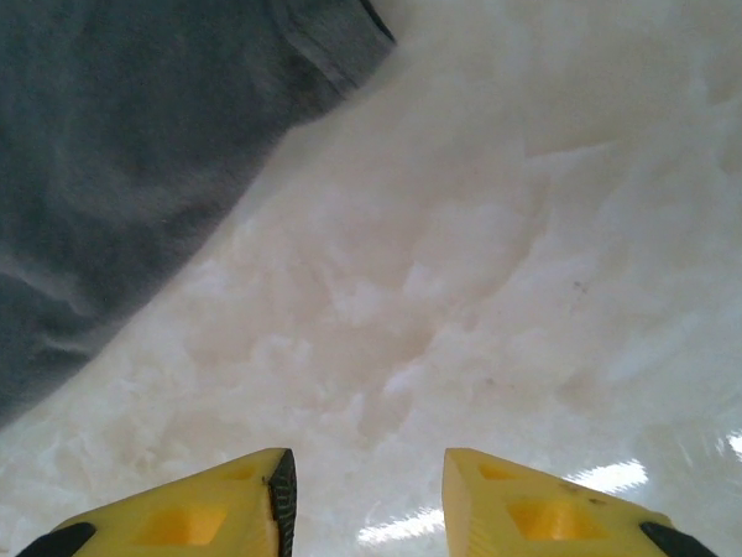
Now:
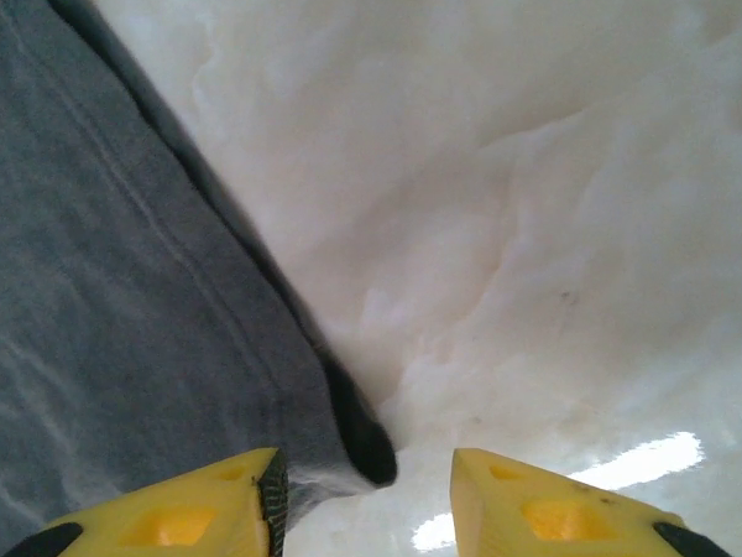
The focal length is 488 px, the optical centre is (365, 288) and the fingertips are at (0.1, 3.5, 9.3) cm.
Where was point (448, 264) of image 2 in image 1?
[485, 249]
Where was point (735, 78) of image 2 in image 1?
[728, 133]
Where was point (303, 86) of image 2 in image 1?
[385, 88]
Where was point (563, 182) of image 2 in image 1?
[588, 195]
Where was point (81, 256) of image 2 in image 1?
[135, 196]
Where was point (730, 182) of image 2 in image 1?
[714, 209]
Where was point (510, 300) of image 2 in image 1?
[532, 284]
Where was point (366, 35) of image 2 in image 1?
[446, 55]
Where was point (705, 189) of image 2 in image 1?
[695, 213]
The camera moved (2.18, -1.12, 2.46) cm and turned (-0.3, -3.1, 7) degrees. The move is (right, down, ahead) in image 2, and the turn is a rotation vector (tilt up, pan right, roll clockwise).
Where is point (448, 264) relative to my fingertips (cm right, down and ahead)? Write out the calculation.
Match in image 1: (485, 249)
Lens distortion: small
With the camera's turn undone = (485, 249) rotated by (0.3, 3.1, -7) degrees = (507, 230)
Shift in x = 507 − 448 = 59 px
Pixels from centre = 507 − 365 = 142 px
Depth = (focal length × move right − pixels from centre × move ahead) ÷ shift = (488 × 2.18 − 142 × 2.46) ÷ 59 = (1063.84 − 349.32) ÷ 59 = 714.52 ÷ 59 = 12.1 cm
Right of the camera = (x − centre x) × depth ÷ focal length = (448 − 365) × 12.1 ÷ 488 = 2.1 cm
Down from the camera = (y − centre y) × depth ÷ focal length = (264 − 288) × 12.1 ÷ 488 = -0.6 cm
Offset = (right, down, depth) − fingertips = (2.1, -0.6, 12.1) − (0.1, 3.5, 9.3) = (2.0, -4.1, 2.8) cm
Between the fingers? no
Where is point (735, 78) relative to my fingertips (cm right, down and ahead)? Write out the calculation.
Match in image 1: (728, 133)
Lens distortion: small, but there's too little parallax to triangulate reliably
Estimated depth ≈ 8.8 cm
Right of the camera = (x − centre x) × depth ÷ focal length = (735 − 365) × 8.8 ÷ 488 = 6.7 cm
Down from the camera = (y − centre y) × depth ÷ focal length = (78 − 288) × 8.8 ÷ 488 = -3.8 cm
Offset = (right, down, depth) − fingertips = (6.7, -3.8, 8.8) − (0.1, 3.5, 9.3) = (6.6, -7.3, -0.5) cm
Between the fingers? no
